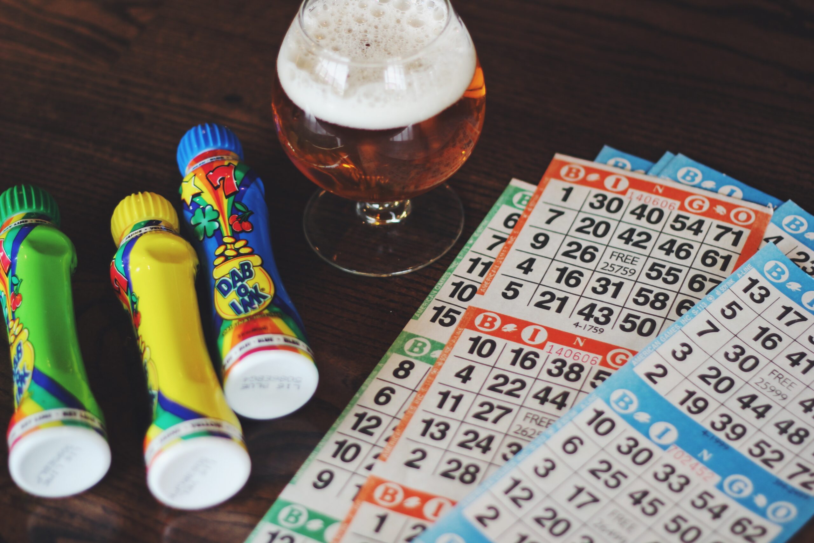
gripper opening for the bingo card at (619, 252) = 8.4 cm
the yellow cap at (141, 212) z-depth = 49.0 cm
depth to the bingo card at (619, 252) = 52.2 cm
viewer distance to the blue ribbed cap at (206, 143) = 52.1 cm
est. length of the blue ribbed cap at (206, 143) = 2.9 cm
